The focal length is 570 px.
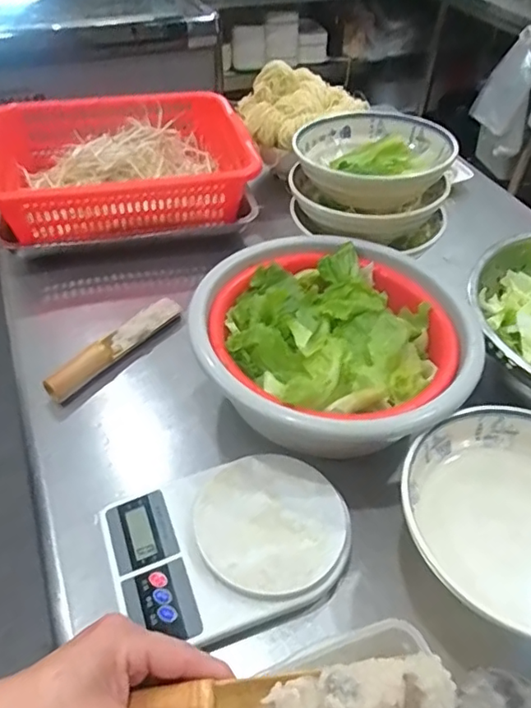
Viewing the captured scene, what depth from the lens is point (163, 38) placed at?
1851mm

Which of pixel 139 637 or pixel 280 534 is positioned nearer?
pixel 139 637

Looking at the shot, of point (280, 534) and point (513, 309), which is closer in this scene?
point (280, 534)

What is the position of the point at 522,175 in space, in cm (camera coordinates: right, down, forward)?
(90.6, -63.1, 200.5)

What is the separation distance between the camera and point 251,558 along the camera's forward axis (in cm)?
49.3

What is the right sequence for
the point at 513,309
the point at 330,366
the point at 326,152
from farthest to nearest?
the point at 326,152
the point at 513,309
the point at 330,366

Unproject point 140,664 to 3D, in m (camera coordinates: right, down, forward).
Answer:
(-0.064, 0.159, 0.290)

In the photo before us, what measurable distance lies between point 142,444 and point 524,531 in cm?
39.0

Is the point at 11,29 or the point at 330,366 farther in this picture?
the point at 11,29

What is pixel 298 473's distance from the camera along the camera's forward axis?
556mm

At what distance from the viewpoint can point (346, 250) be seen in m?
0.680

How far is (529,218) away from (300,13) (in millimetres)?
1800

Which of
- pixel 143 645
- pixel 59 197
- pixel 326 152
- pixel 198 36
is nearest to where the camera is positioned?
pixel 143 645

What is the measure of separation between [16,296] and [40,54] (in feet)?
4.046

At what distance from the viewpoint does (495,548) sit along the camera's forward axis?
1.728 ft

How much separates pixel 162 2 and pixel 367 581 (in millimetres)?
2319

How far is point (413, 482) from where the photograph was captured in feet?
1.697

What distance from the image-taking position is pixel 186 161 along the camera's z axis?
37.04 inches

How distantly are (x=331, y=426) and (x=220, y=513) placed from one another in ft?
0.426

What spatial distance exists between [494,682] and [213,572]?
0.286 meters

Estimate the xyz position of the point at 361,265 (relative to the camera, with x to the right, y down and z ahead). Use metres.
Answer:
(0.117, -0.108, 0.694)

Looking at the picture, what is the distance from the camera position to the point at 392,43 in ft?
8.443

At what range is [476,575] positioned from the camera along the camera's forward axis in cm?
51.1
